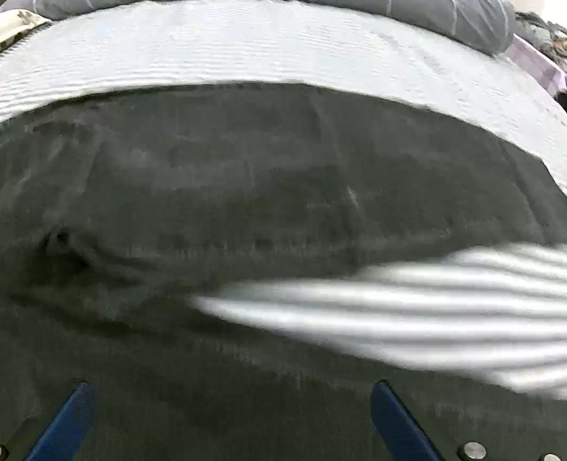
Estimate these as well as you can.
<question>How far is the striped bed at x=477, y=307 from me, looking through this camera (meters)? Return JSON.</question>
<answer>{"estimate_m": 0.187}</answer>
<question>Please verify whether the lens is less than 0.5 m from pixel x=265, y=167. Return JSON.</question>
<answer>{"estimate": true}</answer>
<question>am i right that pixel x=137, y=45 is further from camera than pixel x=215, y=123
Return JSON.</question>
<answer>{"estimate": true}</answer>
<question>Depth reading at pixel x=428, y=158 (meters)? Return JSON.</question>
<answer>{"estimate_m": 0.280}</answer>
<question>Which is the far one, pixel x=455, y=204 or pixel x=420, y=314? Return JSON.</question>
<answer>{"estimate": "pixel x=455, y=204"}</answer>
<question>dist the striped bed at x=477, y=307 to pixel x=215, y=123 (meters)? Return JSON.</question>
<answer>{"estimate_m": 0.247}</answer>
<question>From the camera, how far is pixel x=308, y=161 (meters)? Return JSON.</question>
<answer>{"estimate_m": 0.249}</answer>
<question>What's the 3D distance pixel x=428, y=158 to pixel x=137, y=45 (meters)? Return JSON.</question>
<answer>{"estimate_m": 0.421}</answer>
